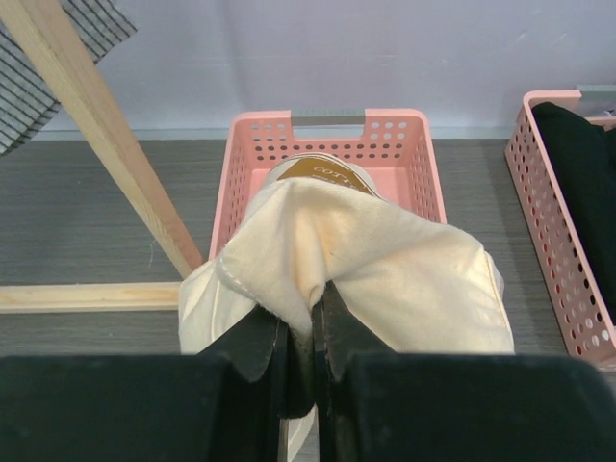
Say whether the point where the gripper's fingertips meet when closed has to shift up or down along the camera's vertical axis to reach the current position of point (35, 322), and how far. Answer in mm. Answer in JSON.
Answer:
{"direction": "down", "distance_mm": 76}

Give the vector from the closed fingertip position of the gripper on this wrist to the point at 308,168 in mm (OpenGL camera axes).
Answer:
(3, 46, -26)

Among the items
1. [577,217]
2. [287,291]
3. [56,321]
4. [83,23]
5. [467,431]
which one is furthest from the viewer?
[56,321]

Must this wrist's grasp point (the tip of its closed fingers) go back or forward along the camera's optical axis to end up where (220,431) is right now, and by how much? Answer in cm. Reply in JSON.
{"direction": "back", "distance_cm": 11.5}

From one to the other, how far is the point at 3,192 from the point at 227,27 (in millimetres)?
350

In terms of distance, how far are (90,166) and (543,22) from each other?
1.817 feet

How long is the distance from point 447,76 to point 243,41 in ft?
0.791

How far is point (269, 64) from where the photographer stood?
0.491 meters

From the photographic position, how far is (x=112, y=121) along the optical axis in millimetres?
210

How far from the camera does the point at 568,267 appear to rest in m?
0.375

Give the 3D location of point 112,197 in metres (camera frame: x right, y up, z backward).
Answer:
(-0.239, 0.041, -0.508)

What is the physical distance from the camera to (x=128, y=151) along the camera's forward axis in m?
0.227

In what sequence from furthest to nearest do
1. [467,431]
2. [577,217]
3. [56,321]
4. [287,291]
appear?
[56,321], [577,217], [287,291], [467,431]

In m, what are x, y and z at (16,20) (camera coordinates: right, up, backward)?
(-0.109, 0.079, -0.156)

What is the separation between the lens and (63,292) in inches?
15.51

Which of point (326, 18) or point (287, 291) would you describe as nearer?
point (287, 291)

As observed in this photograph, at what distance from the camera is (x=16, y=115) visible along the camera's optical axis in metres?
0.267

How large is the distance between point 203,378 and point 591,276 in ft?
1.284

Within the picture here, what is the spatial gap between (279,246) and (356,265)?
3.3cm

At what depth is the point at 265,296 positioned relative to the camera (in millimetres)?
97

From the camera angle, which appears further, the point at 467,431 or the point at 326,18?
the point at 326,18

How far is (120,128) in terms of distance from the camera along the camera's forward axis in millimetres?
218

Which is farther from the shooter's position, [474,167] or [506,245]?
[474,167]

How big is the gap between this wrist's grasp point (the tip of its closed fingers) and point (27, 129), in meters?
0.238

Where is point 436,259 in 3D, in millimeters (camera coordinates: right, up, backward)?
(41, -9, -133)

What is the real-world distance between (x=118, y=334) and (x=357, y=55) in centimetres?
39.8

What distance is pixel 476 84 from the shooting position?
1.655 feet
